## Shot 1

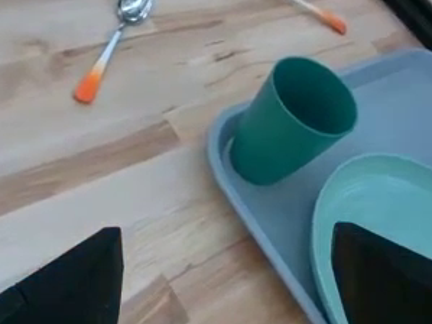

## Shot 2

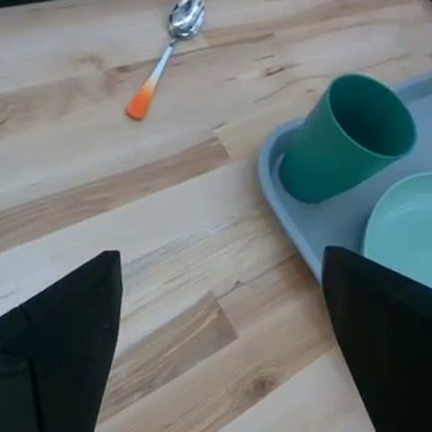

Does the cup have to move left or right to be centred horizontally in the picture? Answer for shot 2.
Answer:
left
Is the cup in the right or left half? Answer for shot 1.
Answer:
right
